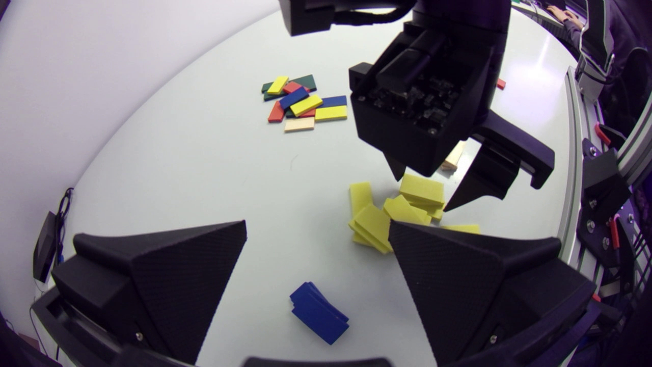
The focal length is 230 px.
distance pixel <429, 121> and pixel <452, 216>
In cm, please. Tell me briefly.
Between pixel <429, 121> and pixel <452, 216>, the distance is 16.1 cm.
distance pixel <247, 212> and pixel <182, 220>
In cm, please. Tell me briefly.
Between pixel <247, 212> and pixel <182, 220>, the distance is 10.1 cm.
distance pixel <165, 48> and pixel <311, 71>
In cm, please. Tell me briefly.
Between pixel <165, 48> and pixel <311, 71>, the distance is 49.5 cm.
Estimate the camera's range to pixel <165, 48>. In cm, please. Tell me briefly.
The distance between the lens and pixel <165, 48> is 51.1 cm.
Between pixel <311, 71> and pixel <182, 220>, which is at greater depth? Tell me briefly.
Between pixel <311, 71> and pixel <182, 220>, the greater distance from the camera belongs to pixel <311, 71>.
